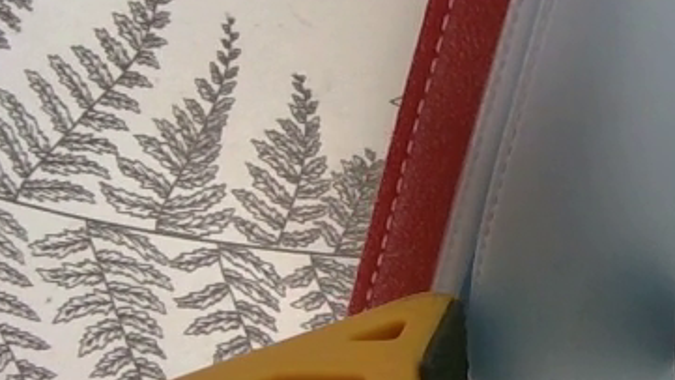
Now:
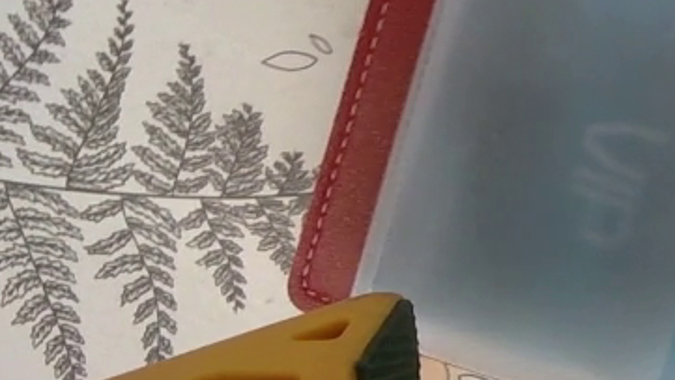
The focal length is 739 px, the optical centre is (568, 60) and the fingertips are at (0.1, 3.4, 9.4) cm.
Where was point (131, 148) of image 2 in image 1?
[232, 192]
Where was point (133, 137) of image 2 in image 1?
[235, 179]
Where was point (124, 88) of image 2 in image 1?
[226, 122]
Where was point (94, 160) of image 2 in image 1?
[188, 201]
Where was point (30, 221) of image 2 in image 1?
[114, 266]
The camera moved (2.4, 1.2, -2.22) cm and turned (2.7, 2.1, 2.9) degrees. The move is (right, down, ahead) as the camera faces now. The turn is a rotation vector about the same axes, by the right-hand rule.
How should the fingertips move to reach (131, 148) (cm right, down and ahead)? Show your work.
Same point in image 1: (232, 192)
Lens distortion: small
Without the rotation = (232, 192) rotated by (-2.7, -2.1, -2.9) degrees = (203, 249)
Parallax in y = 249 - 148 = 101 px
Pixels from centre = 249 - 60 = 189 px
Depth = (focal length * move down - pixels from centre * move ahead) / parallax = (739 * 1.2 - 189 * (-2.22)) / 101 = (886.8 - (-419.58)) / 101 = 1306.38 / 101 = 12.9 cm
Right of the camera = (x - centre x) * depth / focal length = (131 - 568) * 12.9 / 739 = -7.6 cm
Down from the camera = (y - centre y) * depth / focal length = (148 - 60) * 12.9 / 739 = 1.5 cm
From the fingertips = (right, down, depth) - fingertips = (-7.6, 1.5, 12.9) - (0.1, 3.4, 9.4) = (-7.7, -1.9, 3.5) cm
Would closing now pinch that exact spot? no
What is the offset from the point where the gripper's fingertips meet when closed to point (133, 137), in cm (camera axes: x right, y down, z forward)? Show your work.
Same point in image 1: (235, 179)
Lens distortion: small
Without the rotation = (235, 179) rotated by (-2.7, -2.1, -2.9) degrees = (206, 235)
Parallax in y = 235 - 137 = 98 px
Pixels from centre = 235 - 60 = 175 px
Depth = (focal length * move down - pixels from centre * move ahead) / parallax = (739 * 1.2 - 175 * (-2.22)) / 98 = (886.8 - (-388.5)) / 98 = 1275.3 / 98 = 13.0 cm
Right of the camera = (x - centre x) * depth / focal length = (133 - 568) * 13.0 / 739 = -7.7 cm
Down from the camera = (y - centre y) * depth / focal length = (137 - 60) * 13.0 / 739 = 1.4 cm
From the fingertips = (right, down, depth) - fingertips = (-7.7, 1.4, 13.0) - (0.1, 3.4, 9.4) = (-7.8, -2.0, 3.6) cm
Would closing now pinch that exact spot? no
